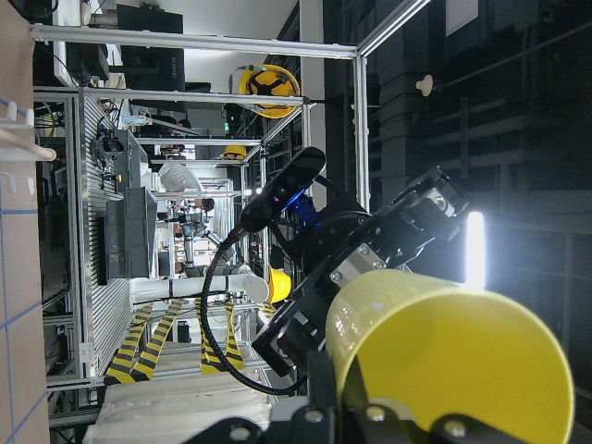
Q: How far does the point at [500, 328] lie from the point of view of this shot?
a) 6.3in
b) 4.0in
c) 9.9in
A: a
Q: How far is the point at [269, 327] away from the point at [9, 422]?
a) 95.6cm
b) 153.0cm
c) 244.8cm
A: a
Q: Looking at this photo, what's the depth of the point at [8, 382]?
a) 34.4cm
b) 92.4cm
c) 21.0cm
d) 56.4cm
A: b
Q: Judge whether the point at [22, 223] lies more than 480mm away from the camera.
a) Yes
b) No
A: a
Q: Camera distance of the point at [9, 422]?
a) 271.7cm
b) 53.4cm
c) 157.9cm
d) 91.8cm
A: d
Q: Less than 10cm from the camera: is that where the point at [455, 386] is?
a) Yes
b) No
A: b
